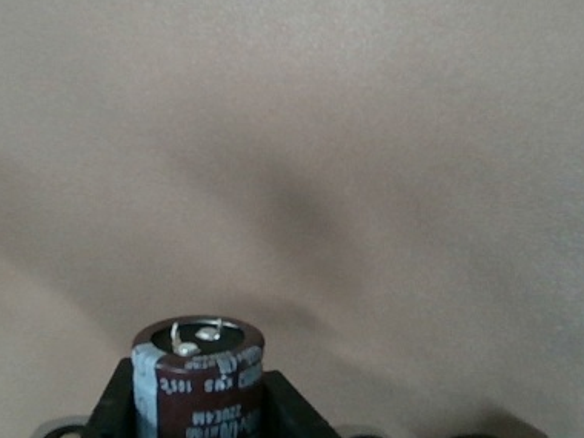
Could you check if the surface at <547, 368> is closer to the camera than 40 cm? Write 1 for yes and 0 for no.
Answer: 1
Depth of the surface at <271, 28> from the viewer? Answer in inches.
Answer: about 6.2 in
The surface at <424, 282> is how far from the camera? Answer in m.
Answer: about 0.170 m
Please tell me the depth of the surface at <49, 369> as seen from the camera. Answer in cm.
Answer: about 19.7 cm
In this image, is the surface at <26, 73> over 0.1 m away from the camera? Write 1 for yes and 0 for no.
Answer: 1
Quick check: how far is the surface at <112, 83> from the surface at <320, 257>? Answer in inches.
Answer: about 3.1 in
